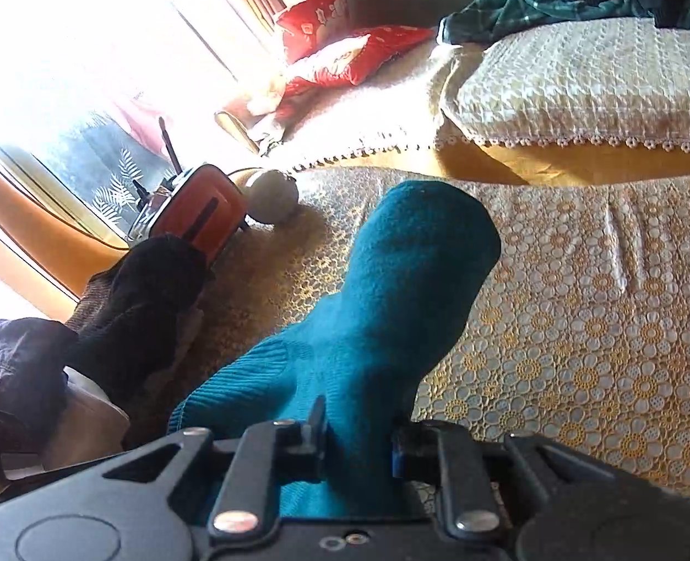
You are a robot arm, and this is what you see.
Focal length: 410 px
- Estimate the distance between the camera and point [75, 285]. Roughly is fine. Don't use digits.
- Eighty-eight centimetres.
- Point [289, 197] is how far from point [563, 23]? Roughly is fine. Don't use digits.
- Seventy-nine centimetres.
- Estimate the distance between the camera and point [289, 197]. Roughly is fine. Don't use digits.
- Sixty-three centimetres.
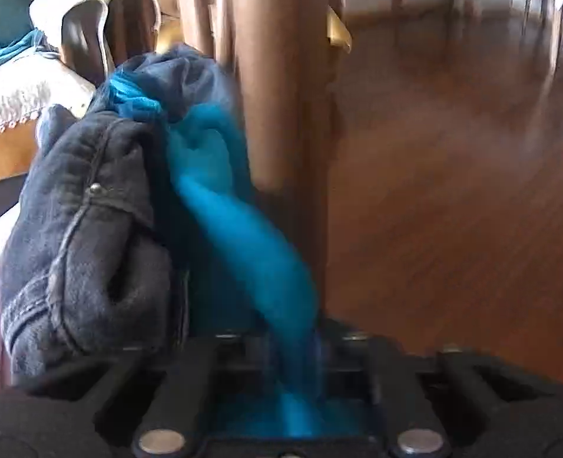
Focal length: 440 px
- Estimate the distance between the camera and point [402, 98]. Roughly is fine. Don't use digits.
- One hundred sixty-four centimetres.
- Point [558, 46] is how far from point [506, 67]? Roughly is fine. Don't use digits.
- Thirty-four centimetres.
- Estimate the distance between the camera and point [510, 274]. Roughly is fine. Don't use digits.
- Ninety centimetres.
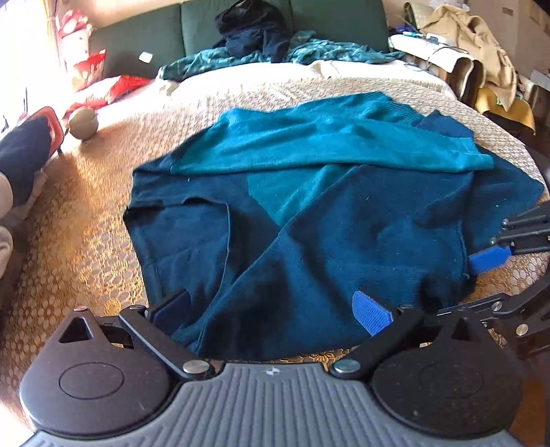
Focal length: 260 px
- Estimate the distance between the camera and point [159, 160]. Roughly is fine. Don't use digits.
- Thirty-two centimetres.
- Point [190, 76] is how far from point [59, 177]? Roughly is fine. Don't use digits.
- Ninety-two centimetres.
- Estimate the distance between the camera and point [217, 12]. Roughly is fine. Don't use digits.
- One hundred one centimetres.
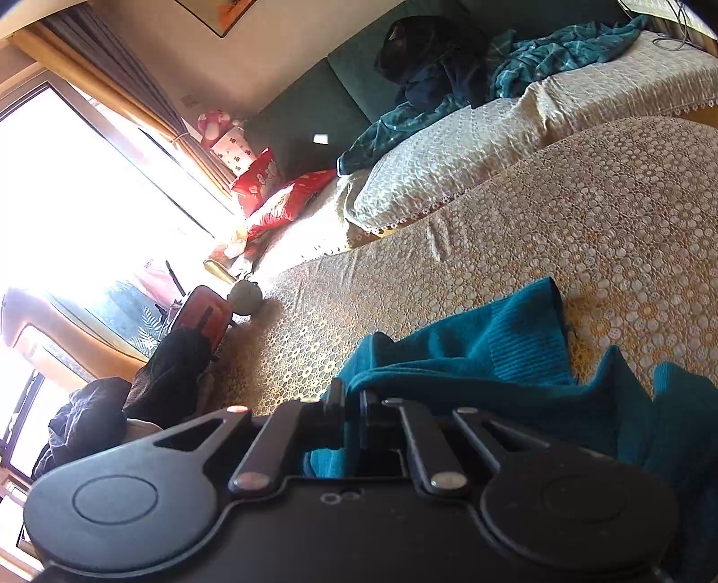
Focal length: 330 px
- Estimate the distance between the camera and point [436, 120]. Roughly is fine. Don't use digits.
- One hundred centimetres.
- Point [446, 96] is how far from point [236, 190]? Roughly is fine. Don't use digits.
- Ninety centimetres.
- Estimate the distance between the camera and point [91, 212]. Roughly is fine. Don't use digits.
- One hundred thirty-two centimetres.
